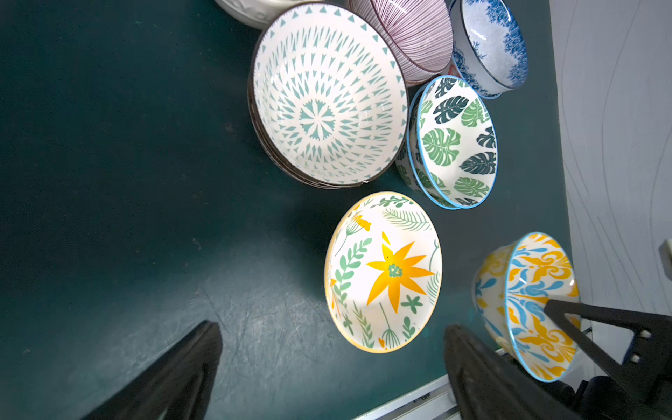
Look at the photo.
Pixel x=335, y=305 is at a depth of one hundred eighty-one millimetres.
The camera's distance to pixel x=563, y=211 comes out to four hundred forty-seven millimetres.
Given pixel x=76, y=61 and pixel x=442, y=287, the farther one from the lens is pixel x=442, y=287.
The distance between the lens and pixel x=125, y=310 is one hundred fifty-eight millimetres.
From where the picture was taken, pixel x=345, y=163 is about one hundred ninety-seven millimetres away.
